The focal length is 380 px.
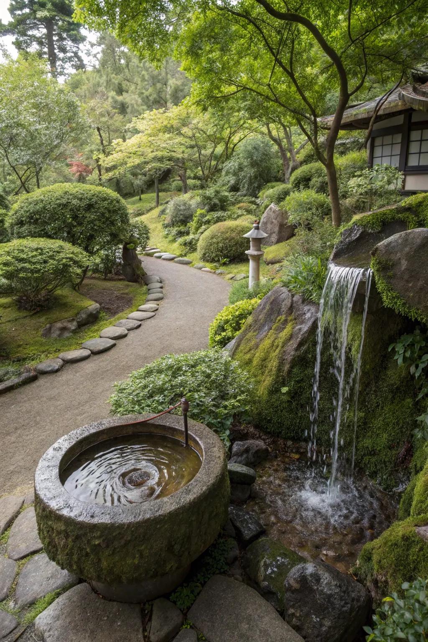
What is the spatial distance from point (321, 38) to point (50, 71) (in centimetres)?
2015

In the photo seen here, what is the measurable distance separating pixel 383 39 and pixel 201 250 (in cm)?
893

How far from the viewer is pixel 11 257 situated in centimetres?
751

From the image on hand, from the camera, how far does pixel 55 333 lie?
7.80 metres

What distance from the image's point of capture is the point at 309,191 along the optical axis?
1216cm

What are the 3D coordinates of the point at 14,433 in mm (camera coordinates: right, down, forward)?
(-2742, 1544, 5148)

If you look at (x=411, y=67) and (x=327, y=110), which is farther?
(x=327, y=110)

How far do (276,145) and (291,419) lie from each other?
20.0 meters

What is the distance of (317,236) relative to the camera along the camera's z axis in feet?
27.2

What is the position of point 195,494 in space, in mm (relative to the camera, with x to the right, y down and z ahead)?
(-125, 1162, 2520)

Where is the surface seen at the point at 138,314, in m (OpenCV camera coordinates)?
(-1.85, -0.16, 9.20)

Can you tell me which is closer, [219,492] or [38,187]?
[219,492]

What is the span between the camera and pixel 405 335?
3809 mm

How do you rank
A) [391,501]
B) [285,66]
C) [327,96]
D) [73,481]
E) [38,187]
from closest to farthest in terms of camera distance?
[73,481] → [391,501] → [285,66] → [38,187] → [327,96]

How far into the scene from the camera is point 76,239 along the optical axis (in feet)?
32.6

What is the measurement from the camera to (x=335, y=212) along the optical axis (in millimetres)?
6758

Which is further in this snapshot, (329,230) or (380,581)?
(329,230)

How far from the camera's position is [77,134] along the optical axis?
609 inches

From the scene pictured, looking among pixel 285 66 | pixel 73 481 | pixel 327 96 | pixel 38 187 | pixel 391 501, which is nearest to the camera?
pixel 73 481

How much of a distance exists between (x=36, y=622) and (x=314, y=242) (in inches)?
291

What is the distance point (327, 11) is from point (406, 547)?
6.68m

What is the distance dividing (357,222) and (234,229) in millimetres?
9331

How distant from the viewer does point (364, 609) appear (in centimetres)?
249
